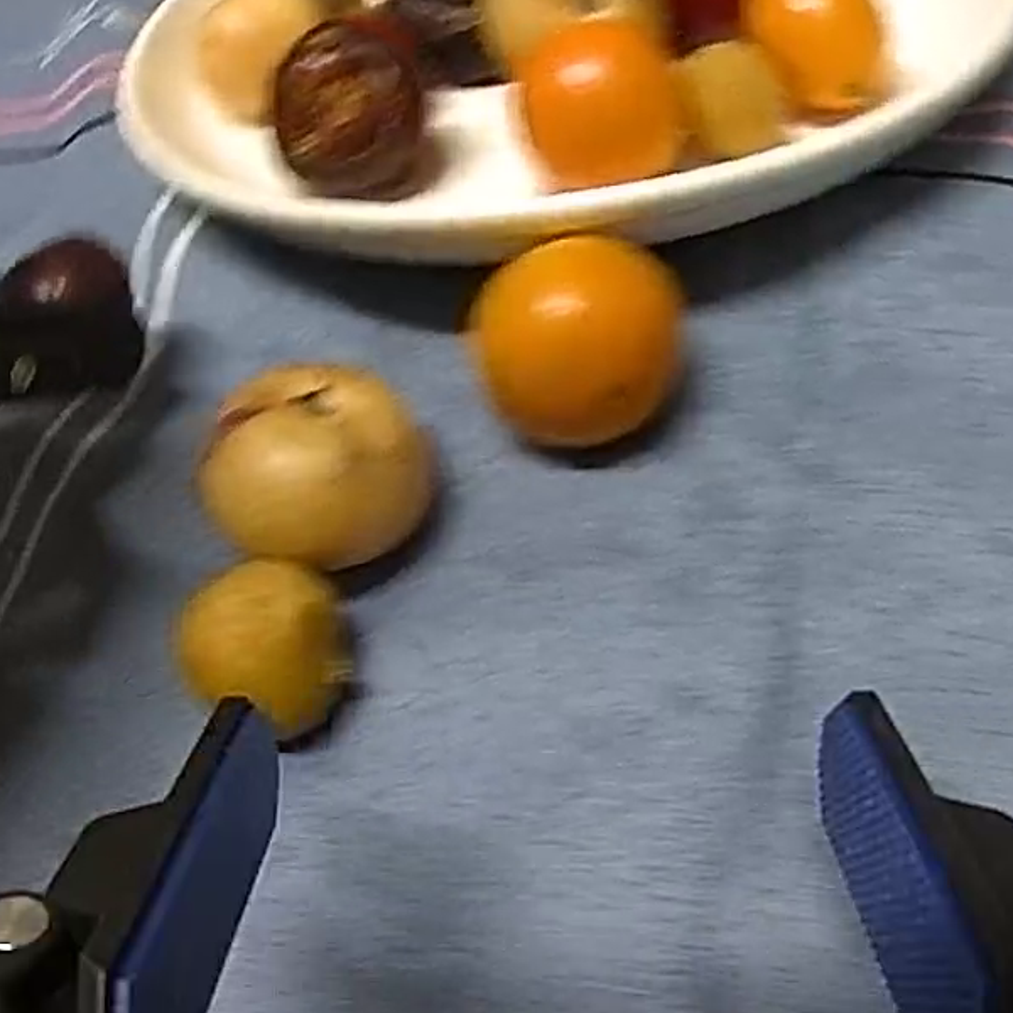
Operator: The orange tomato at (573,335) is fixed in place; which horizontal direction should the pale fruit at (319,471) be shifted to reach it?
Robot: Right
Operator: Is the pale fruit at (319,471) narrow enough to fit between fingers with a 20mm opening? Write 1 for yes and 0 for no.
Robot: 0
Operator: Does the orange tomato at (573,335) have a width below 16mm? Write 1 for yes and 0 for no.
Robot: 0
